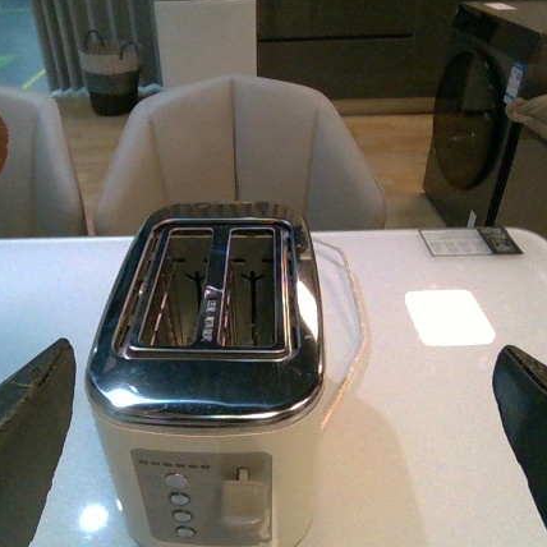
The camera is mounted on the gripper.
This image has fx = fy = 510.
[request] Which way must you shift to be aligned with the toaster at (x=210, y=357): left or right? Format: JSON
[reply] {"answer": "left"}
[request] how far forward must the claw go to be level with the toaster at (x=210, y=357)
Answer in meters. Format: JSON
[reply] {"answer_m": 0.160}
